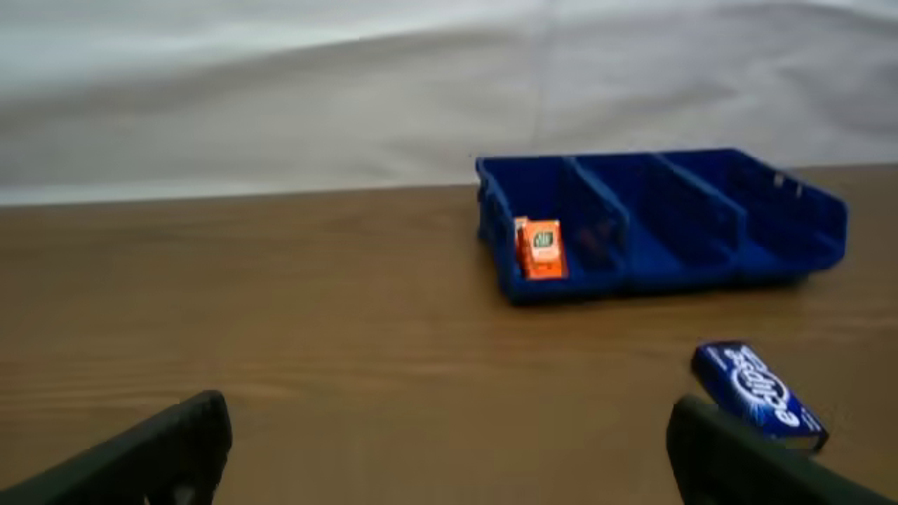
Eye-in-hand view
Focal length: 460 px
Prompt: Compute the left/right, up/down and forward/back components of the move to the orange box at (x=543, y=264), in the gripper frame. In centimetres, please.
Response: Right 7.2 cm, down 11.0 cm, forward 28.3 cm

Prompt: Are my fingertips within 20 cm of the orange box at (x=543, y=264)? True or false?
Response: False

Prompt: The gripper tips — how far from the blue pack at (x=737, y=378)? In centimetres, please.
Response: About 27.8 cm

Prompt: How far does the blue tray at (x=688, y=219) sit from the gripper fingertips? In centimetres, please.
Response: About 42.1 cm

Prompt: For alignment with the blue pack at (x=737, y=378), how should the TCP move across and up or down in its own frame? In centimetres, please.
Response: Right 18.2 cm, down 12.8 cm

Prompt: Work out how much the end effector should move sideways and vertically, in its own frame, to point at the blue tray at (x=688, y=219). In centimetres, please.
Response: Right 21.7 cm, down 9.1 cm

